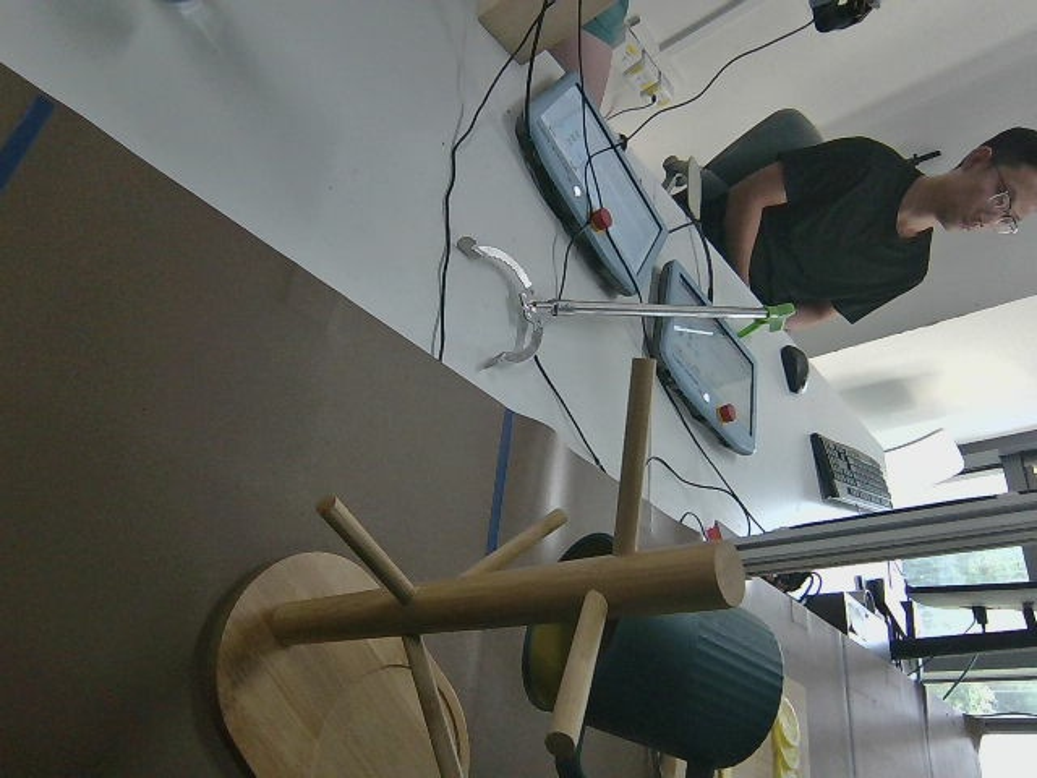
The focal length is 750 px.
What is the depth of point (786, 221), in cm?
185.9
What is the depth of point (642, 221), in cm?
116.1
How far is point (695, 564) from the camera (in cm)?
28.0
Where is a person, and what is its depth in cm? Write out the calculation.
Pixel: (859, 211)
Edges: (845, 137), (924, 275)
Span in the image = √((924 − 845)² + (275 − 137)²) = 159 px
Physical span ≈ 39.9 cm
Distance = focal length × physical span ÷ span in the image = 750 × 39.9 ÷ 159 = 188.2 cm
